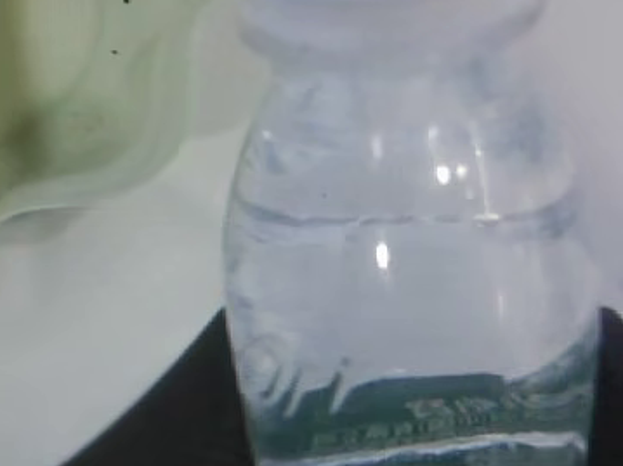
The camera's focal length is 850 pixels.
Taking depth into account, what's the distance between the pale-green plate seen at column 108, row 103 and the spot at pixel column 320, row 99? That's roughly 6.9 centimetres.
At what distance from the camera does the pale-green plate seen at column 108, row 103 appear? It's roughly 28.5 centimetres from the lens.
Looking at this photo, what's the depth of the spot at pixel column 18, row 255? Close to 27.8 centimetres.
Please compute the straight-line distance between the spot at pixel column 18, row 255 and the spot at pixel column 408, row 113. Somewhere around 12.9 centimetres.
Is the spot at pixel column 528, row 141 less than 11 centimetres away from where the picture was taken? Answer yes or no. no
